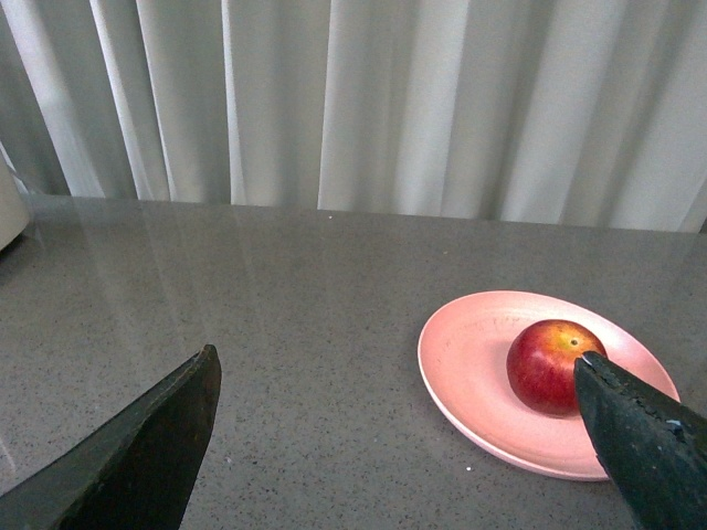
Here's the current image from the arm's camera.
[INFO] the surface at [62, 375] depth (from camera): 16.6 inches
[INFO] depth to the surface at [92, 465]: 2.5 inches
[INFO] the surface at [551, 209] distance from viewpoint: 27.7 inches
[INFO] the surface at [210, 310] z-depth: 20.1 inches
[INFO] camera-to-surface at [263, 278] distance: 22.4 inches
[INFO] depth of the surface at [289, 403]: 15.6 inches
